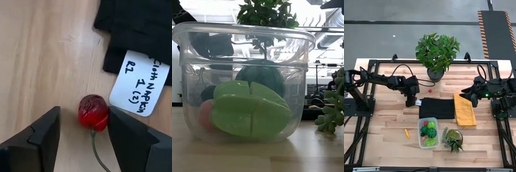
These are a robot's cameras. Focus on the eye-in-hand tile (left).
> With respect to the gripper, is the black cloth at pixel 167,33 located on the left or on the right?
Right
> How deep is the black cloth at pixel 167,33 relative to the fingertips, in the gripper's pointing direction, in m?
Around 0.022 m
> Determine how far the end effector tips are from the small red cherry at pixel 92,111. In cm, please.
Around 1.2 cm
